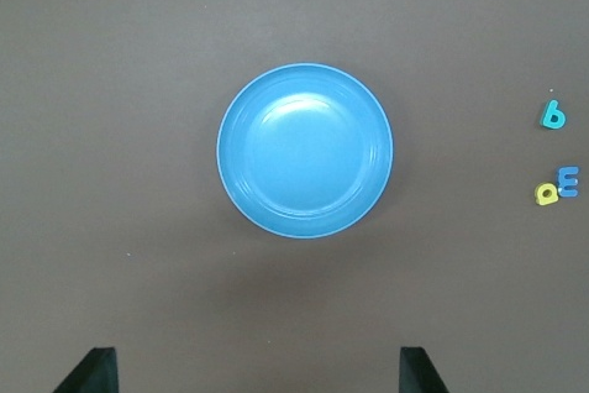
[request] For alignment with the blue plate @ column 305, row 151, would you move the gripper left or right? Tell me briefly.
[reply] Right, judging by the image.
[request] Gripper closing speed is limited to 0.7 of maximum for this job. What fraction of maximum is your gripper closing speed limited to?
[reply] 0.7 of maximum
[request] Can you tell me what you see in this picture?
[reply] A round blue plate lies on a grey-brown surface, with three small colourful letters off to the right and the dark tips of my gripper at the bottom.
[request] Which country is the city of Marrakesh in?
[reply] Morocco
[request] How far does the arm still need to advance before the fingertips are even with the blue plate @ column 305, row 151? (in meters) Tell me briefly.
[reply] About 0.399 meters along the axis.
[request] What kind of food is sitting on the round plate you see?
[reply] None; the plate is empty
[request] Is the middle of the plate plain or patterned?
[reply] Plain
